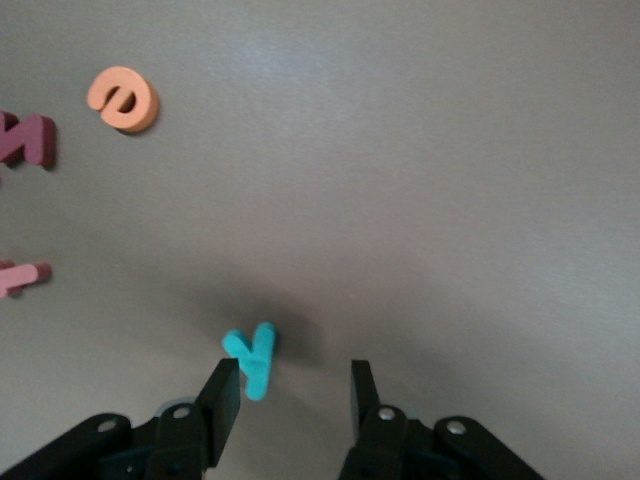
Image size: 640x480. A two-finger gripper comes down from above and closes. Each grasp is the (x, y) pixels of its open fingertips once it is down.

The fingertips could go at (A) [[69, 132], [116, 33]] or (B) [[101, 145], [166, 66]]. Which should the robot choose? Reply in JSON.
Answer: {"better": "B", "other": "slips"}

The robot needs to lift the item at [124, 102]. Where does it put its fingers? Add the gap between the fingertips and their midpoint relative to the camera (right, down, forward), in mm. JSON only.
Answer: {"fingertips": [[107, 151], [150, 50]], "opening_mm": 48, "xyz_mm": [-85, -61, 168]}

